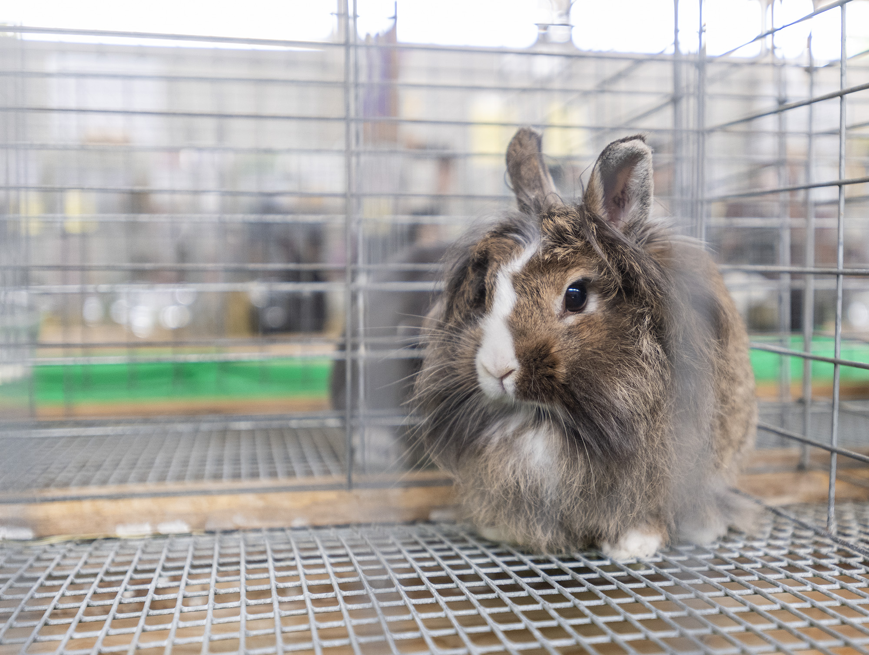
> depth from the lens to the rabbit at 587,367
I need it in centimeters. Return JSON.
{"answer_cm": 42.6}
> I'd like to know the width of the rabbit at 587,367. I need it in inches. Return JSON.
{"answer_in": 6.8}
